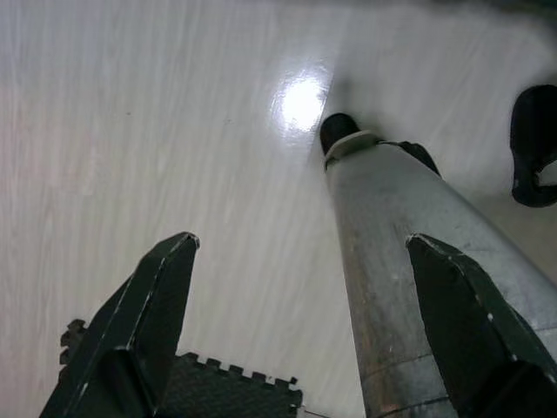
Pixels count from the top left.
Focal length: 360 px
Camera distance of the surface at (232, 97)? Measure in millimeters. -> Maybe 612 millimeters.
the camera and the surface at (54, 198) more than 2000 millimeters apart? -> No
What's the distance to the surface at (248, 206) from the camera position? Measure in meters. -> Roughly 0.669 meters from the viewpoint.
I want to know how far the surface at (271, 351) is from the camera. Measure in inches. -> The depth is 29.7 inches.
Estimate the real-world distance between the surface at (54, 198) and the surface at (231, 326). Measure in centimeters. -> Straight line: 44.1 centimeters.
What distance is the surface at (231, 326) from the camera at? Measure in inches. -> Depth: 29.4 inches.
